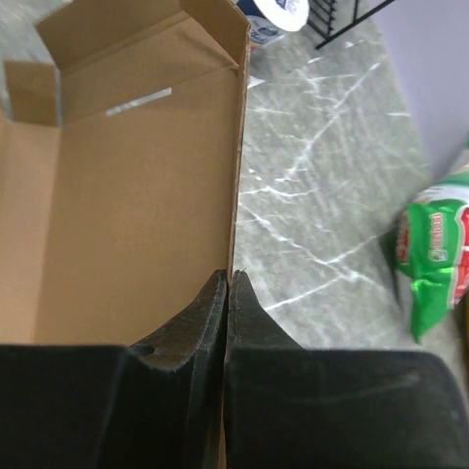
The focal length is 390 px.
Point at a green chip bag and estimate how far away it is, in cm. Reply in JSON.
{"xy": [448, 227], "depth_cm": 39.8}
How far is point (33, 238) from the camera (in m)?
0.222
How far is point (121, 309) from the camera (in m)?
0.186
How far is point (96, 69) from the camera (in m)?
0.221
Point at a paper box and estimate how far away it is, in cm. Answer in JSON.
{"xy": [75, 230], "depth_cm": 21.3}
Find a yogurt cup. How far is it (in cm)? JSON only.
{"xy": [273, 19], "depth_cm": 29.9}
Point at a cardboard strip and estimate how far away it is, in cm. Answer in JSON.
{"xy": [32, 88], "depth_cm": 21.6}
